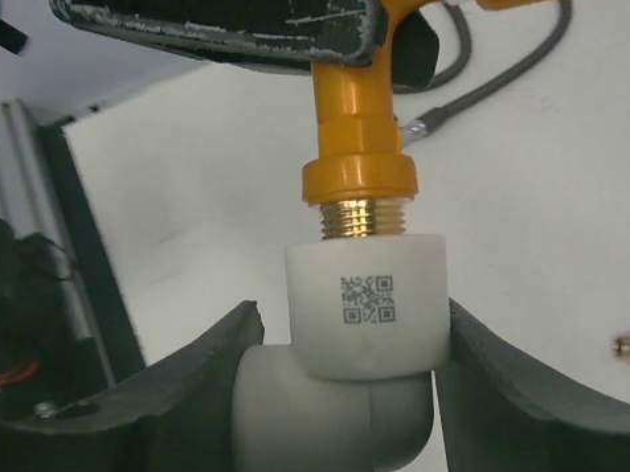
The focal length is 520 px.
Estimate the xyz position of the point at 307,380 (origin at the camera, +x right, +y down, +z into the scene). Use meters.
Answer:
(-0.001, 0.031, 0.109)

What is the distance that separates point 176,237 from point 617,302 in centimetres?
40.7

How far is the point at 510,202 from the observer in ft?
1.58

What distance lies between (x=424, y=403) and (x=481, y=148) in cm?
45.1

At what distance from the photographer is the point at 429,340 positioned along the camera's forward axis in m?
0.11

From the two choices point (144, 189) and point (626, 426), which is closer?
point (626, 426)

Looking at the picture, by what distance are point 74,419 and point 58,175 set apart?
1.903 ft

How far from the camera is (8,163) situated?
23.45 inches

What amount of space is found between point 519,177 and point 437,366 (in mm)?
430

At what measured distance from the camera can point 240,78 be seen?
2.013 ft

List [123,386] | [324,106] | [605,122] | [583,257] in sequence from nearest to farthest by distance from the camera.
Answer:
[123,386] < [324,106] < [583,257] < [605,122]

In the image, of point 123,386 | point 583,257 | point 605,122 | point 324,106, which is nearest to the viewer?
point 123,386

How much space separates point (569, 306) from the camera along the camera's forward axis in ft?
1.39

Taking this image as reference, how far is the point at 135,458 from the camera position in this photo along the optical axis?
2.49 inches

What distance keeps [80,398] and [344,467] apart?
397 millimetres

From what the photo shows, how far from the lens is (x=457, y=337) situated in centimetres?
11.3

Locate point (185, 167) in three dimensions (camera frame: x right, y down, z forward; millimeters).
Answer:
(-135, -72, 558)

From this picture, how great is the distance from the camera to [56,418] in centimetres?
7.2

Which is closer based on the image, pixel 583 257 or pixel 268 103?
pixel 583 257

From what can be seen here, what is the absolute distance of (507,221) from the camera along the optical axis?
471 mm

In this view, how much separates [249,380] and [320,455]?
2.2 cm

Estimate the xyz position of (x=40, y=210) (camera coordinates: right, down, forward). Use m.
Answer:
(-0.284, -0.026, 0.555)
